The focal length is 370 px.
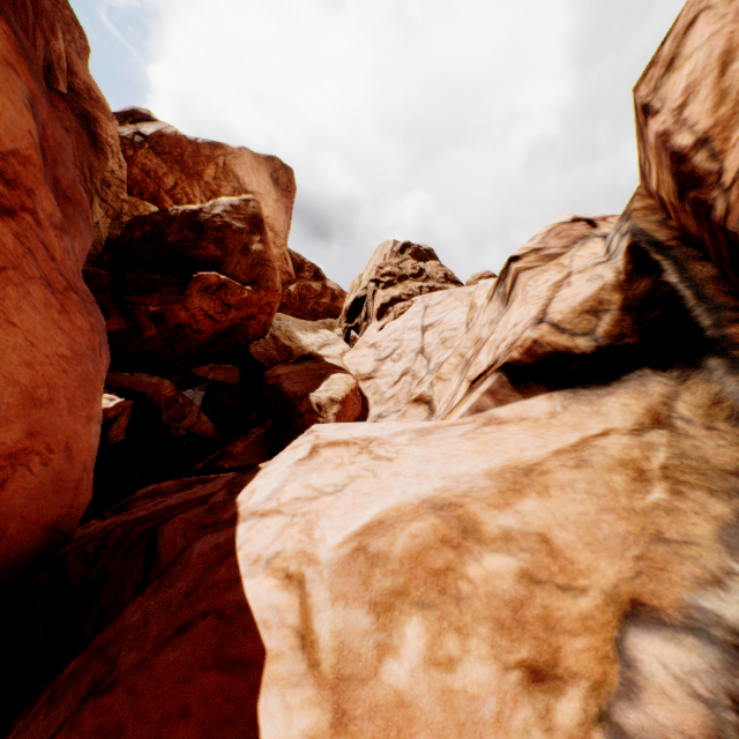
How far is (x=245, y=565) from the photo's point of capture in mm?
3912

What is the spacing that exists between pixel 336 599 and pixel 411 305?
83.8 feet

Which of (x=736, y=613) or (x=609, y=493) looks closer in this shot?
(x=736, y=613)

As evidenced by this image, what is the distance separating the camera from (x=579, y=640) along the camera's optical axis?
315 centimetres

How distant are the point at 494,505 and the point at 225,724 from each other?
3056mm

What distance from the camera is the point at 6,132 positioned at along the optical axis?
6.50 meters

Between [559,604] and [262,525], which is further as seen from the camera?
[262,525]

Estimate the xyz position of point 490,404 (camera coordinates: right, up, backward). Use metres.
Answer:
(2.01, -0.59, -6.16)

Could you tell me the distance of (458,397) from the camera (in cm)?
795

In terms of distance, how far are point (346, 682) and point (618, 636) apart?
2324 mm

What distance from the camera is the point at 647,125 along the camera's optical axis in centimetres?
611

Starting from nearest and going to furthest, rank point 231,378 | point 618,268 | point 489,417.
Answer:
point 489,417 → point 618,268 → point 231,378

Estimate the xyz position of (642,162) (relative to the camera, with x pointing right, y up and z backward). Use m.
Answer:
(5.17, 3.92, -6.99)

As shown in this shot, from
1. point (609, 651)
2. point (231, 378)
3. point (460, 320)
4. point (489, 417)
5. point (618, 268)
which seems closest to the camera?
point (609, 651)

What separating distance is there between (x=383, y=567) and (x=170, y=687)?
6.70 feet

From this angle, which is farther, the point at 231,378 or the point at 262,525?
the point at 231,378

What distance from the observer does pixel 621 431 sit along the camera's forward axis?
492 cm

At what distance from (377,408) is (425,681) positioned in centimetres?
1910

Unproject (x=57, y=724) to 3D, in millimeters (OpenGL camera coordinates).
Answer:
(-2931, -3331, -3467)

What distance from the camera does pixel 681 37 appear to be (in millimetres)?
5527

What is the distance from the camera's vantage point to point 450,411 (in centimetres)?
748

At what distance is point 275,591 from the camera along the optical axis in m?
3.54

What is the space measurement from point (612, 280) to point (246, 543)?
700cm
